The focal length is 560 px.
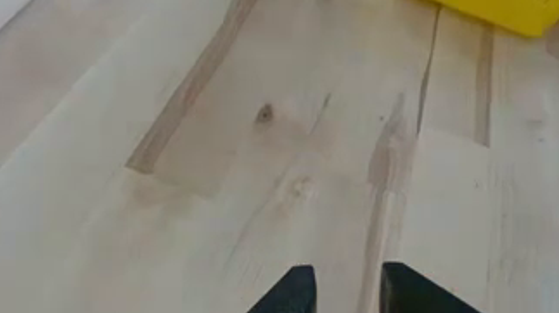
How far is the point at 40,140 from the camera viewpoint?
0.252m

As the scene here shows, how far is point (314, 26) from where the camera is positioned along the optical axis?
365mm

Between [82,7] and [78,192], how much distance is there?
131 mm

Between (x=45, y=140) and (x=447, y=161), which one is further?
(x=447, y=161)

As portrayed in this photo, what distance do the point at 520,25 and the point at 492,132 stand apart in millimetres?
128

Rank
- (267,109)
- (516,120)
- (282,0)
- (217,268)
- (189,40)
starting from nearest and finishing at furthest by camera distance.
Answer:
(217,268) → (267,109) → (189,40) → (516,120) → (282,0)

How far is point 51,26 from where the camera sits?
0.998 feet

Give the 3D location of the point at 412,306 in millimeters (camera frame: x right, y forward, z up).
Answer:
(20, 83, -23)

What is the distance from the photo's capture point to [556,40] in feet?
1.437

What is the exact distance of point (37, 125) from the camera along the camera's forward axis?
25.7 centimetres

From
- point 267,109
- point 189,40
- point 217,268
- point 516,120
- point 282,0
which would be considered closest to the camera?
point 217,268

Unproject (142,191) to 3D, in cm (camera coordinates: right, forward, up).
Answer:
(-5.9, 24.6, -1.5)

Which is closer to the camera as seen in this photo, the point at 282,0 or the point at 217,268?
the point at 217,268

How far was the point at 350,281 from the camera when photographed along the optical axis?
0.790ft

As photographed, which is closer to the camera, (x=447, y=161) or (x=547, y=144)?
(x=447, y=161)

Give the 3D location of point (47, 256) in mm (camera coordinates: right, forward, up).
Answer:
(-89, 216, -39)

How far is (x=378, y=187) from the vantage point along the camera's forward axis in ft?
0.927

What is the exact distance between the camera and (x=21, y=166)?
0.789 feet

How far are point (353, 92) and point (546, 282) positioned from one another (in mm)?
146

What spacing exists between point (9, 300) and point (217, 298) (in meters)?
0.075

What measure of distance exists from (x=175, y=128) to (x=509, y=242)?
17.7 centimetres

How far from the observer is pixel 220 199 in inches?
9.97

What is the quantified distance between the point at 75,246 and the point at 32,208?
2.5 cm
